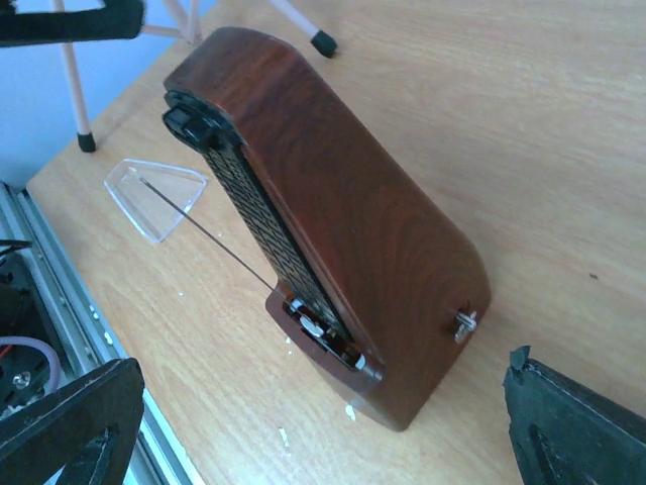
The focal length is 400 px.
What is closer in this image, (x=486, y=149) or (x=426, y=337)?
(x=426, y=337)

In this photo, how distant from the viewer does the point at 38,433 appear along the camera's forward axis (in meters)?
0.062

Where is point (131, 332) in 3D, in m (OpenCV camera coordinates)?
(-0.162, 0.080, 0.339)

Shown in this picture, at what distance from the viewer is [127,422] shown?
88 millimetres

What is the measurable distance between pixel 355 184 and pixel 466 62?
0.926 feet

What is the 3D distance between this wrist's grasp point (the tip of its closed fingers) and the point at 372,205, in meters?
0.065

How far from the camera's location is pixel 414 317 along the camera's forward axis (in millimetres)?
176

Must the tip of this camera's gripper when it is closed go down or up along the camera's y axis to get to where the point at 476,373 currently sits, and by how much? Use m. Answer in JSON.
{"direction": "down", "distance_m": 0.041}

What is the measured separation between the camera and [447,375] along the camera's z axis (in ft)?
0.749

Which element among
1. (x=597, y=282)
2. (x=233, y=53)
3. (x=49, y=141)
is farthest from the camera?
(x=49, y=141)

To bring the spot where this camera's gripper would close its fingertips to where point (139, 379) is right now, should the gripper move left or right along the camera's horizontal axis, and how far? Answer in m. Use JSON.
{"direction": "left", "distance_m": 0.044}

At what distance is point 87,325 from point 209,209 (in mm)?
156

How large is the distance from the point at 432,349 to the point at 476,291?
0.041 metres

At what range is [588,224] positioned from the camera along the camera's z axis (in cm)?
23.9

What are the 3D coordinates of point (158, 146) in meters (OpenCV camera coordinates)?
(-0.192, -0.111, 0.470)

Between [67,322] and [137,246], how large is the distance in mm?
97

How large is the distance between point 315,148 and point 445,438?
180mm

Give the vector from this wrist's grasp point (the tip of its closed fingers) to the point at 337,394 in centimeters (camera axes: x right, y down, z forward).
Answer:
(1.0, 6.3, 15.2)

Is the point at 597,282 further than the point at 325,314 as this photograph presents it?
Yes

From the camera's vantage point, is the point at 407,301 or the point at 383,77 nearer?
the point at 407,301

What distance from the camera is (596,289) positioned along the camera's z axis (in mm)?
220

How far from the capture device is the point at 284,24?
1.639ft

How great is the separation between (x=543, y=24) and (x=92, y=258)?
1.575ft

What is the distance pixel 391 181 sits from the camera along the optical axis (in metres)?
0.140

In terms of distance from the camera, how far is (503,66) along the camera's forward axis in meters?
0.327

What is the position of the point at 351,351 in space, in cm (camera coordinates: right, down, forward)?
(1.5, 5.2, 18.6)

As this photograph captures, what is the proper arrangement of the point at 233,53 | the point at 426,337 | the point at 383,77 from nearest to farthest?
1. the point at 233,53
2. the point at 426,337
3. the point at 383,77
